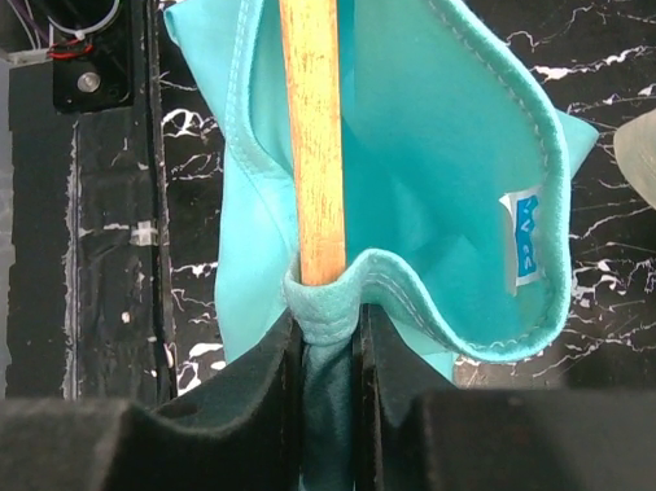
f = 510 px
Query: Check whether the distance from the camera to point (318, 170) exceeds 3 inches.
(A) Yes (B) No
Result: A
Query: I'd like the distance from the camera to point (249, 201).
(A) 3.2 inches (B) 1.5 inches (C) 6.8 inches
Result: C
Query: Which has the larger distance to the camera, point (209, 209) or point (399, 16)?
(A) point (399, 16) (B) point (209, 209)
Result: B
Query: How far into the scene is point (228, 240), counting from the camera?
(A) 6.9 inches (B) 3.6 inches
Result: A
